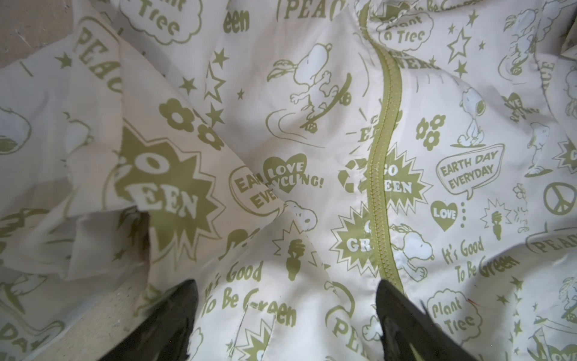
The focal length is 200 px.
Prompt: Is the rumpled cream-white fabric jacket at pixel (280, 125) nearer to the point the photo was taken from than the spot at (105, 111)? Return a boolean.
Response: False

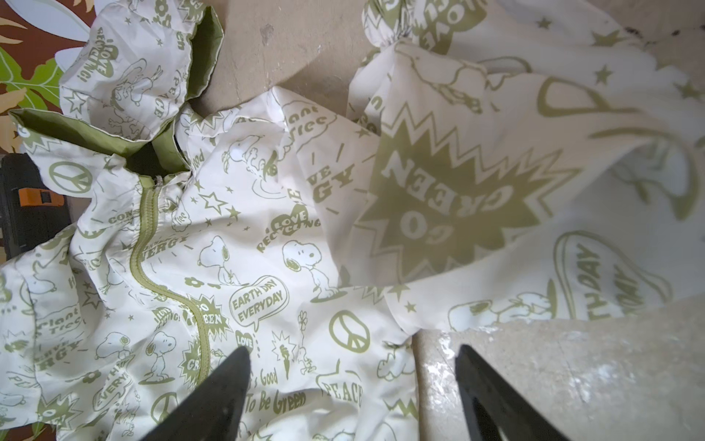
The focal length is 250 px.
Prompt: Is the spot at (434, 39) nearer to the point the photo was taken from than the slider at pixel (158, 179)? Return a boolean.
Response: True

